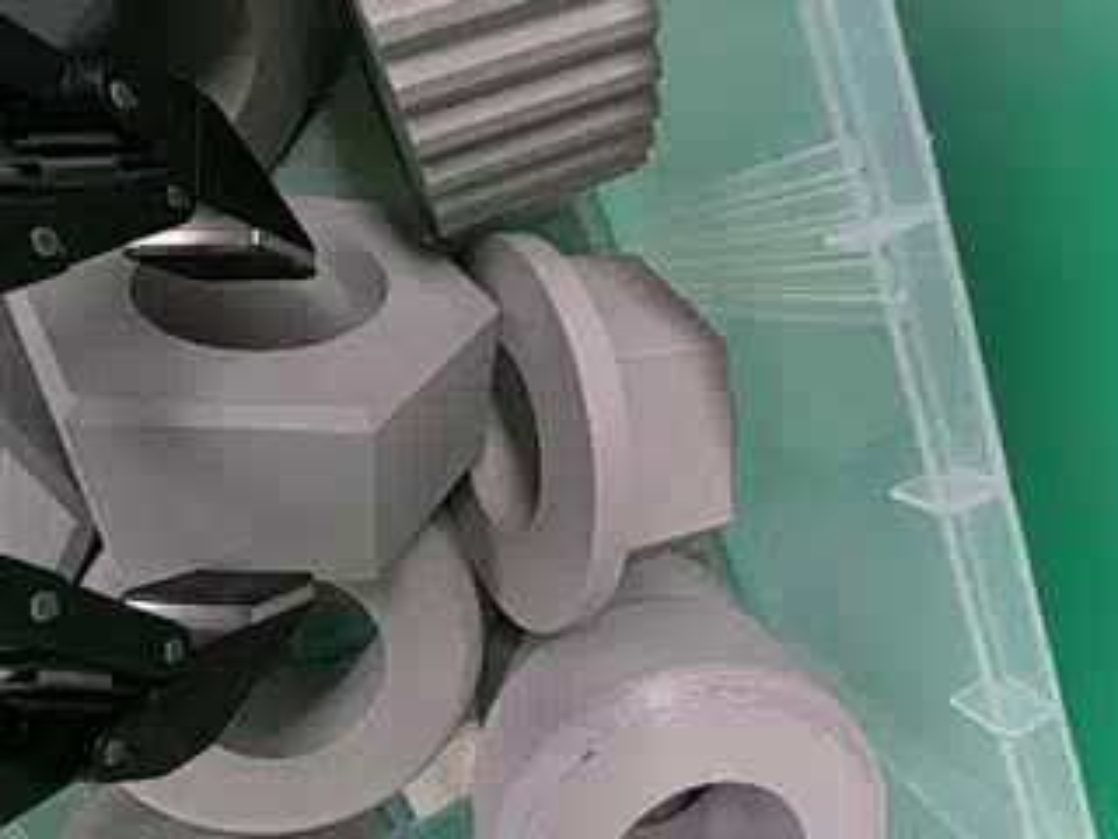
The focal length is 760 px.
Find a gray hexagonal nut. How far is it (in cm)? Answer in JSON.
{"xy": [270, 407], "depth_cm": 13.2}
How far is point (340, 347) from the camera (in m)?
0.149
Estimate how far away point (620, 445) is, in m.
0.151
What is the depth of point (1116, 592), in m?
0.330
